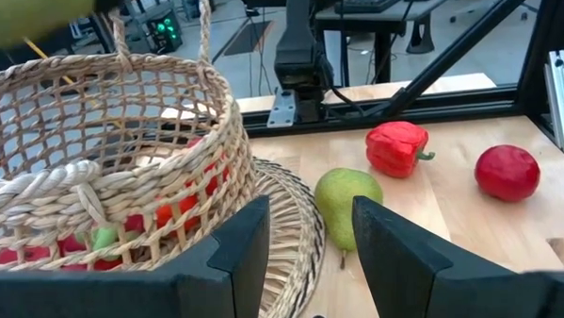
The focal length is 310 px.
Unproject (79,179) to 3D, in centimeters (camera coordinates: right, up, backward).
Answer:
(-12.4, -1.3, -18.6)

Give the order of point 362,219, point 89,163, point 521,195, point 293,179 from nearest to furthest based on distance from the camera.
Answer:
point 362,219
point 89,163
point 521,195
point 293,179

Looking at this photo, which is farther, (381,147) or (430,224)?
(381,147)

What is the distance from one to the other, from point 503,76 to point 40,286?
103.43 inches

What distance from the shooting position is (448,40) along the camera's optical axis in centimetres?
272.8

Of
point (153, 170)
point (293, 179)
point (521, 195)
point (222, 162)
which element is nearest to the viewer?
point (153, 170)

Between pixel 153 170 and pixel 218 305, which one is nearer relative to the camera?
pixel 218 305

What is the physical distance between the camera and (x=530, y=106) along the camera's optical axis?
0.48m

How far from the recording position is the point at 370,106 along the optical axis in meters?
0.57

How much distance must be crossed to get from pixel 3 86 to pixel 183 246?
26.2 centimetres

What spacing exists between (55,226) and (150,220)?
0.06 metres

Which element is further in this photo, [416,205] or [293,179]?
[293,179]

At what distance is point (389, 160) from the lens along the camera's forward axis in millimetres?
420

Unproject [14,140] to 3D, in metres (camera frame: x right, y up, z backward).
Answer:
(-0.317, 0.022, -0.360)

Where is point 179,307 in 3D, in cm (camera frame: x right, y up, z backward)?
(-1.3, -1.8, -3.7)

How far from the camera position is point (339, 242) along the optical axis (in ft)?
1.12

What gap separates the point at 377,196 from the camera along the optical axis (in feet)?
1.13

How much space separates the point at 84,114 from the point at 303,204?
0.33m

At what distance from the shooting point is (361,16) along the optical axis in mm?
941

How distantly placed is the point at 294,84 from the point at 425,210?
0.977 feet

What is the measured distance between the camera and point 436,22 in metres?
3.17

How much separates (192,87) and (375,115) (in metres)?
0.31

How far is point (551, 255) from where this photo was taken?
12.06 inches
